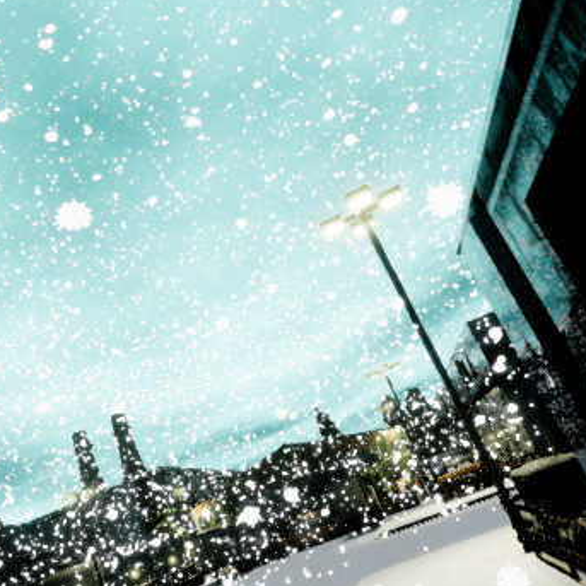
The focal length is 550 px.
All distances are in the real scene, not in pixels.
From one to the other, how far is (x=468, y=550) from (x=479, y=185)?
42.9 feet

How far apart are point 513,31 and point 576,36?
37cm

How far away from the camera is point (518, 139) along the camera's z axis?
526 centimetres

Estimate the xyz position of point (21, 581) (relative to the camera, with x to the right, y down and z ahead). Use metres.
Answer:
(-21.68, 23.10, 38.68)

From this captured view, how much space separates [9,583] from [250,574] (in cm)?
1843

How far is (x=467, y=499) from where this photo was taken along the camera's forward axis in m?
33.5

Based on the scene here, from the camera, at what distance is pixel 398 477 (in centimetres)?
5482

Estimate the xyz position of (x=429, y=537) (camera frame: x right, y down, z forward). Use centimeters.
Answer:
(599, 1103, 2412)

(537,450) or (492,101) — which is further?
(537,450)

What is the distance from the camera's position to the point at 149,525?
182 feet

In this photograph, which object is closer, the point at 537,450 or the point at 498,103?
the point at 498,103

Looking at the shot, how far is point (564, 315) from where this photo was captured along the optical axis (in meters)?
5.83

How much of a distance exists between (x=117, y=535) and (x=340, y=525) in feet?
122

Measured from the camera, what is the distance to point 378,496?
178 feet

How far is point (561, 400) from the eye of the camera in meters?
6.25

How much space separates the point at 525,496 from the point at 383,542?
19995mm

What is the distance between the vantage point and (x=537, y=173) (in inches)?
200

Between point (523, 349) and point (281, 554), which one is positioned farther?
point (281, 554)

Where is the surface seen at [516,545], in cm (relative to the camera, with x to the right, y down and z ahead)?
(554, 643, 1383)

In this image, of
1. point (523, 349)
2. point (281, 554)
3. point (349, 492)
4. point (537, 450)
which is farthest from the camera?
point (281, 554)

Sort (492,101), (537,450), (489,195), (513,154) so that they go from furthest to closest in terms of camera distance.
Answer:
(537,450) > (489,195) > (513,154) > (492,101)

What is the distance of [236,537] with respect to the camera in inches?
1776

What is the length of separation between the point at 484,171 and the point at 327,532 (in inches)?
2159
